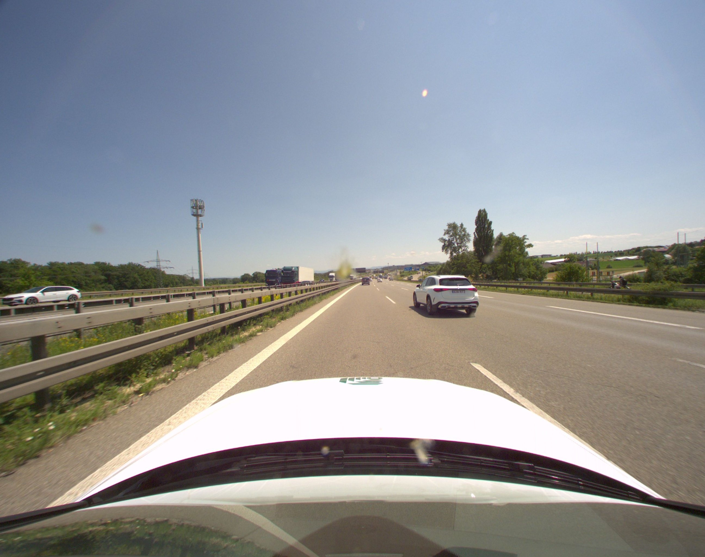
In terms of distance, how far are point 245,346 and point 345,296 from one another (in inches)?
666

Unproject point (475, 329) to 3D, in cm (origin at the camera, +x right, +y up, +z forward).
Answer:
(340, -151, 762)

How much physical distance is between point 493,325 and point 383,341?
3.99 metres

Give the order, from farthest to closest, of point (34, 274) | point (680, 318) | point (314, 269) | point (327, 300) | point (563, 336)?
point (314, 269)
point (34, 274)
point (327, 300)
point (680, 318)
point (563, 336)

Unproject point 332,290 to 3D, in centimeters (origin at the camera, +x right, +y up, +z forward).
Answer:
(-274, -149, 2895)

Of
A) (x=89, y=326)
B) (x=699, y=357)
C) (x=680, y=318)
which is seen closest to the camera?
(x=89, y=326)

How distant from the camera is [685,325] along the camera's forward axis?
776cm

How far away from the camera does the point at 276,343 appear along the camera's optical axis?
6349 millimetres

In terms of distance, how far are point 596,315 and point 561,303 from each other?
15.5 feet

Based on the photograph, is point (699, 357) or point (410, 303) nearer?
point (699, 357)

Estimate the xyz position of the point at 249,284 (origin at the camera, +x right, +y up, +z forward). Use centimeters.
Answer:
(-2941, -191, 7169)

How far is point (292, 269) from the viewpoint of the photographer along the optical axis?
47.8m

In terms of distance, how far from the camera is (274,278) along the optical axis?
50910mm

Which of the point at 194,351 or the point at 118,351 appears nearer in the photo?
the point at 118,351

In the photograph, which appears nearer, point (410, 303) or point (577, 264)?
point (410, 303)

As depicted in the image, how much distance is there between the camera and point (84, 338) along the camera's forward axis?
5106 millimetres

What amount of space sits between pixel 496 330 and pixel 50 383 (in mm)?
8568

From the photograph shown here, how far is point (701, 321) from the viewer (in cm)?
851

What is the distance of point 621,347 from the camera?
18.0ft

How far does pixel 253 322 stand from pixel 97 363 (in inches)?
216

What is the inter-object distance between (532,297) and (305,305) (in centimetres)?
1555

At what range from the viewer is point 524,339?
6296mm

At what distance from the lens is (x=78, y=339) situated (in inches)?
195
